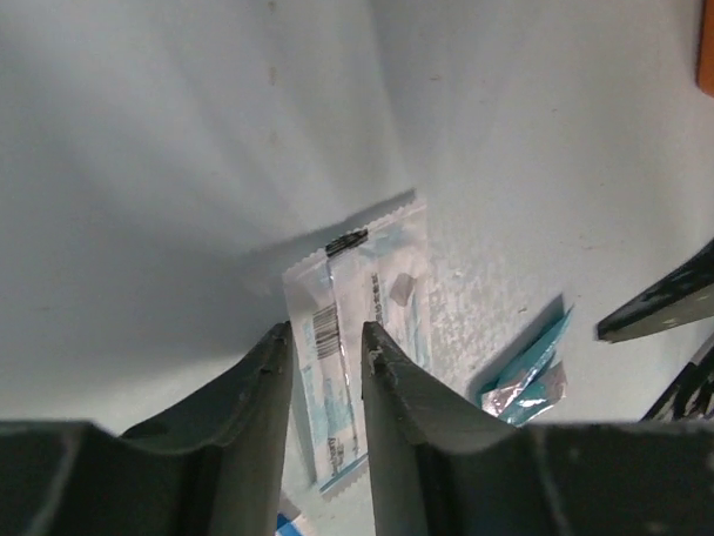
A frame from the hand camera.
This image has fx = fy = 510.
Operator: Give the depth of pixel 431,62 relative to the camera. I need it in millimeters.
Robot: Estimated at 152 millimeters.
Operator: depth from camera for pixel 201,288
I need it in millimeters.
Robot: I'd estimate 128 millimeters.
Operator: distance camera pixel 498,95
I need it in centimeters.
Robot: Its depth is about 17.6 centimeters.
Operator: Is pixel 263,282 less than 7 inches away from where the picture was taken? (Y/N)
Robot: Y
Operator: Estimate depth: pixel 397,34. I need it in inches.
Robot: Depth: 5.5 inches.
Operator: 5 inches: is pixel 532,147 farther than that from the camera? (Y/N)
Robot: Y
